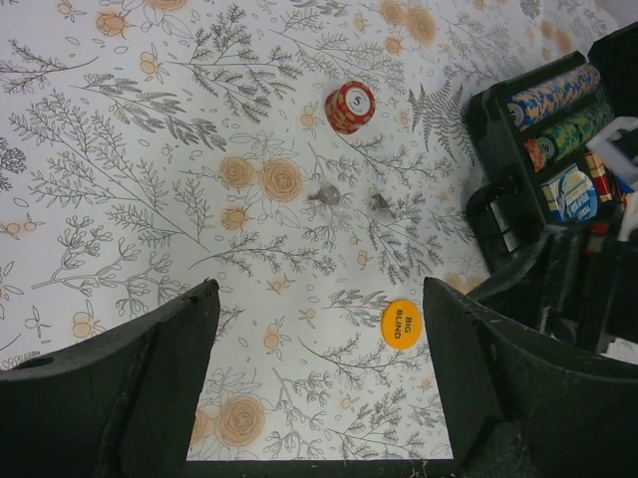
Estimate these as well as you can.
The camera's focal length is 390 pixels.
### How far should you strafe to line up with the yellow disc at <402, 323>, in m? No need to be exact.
0.08m right or so.

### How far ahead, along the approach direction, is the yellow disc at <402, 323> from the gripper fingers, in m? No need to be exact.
Still 0.11m.

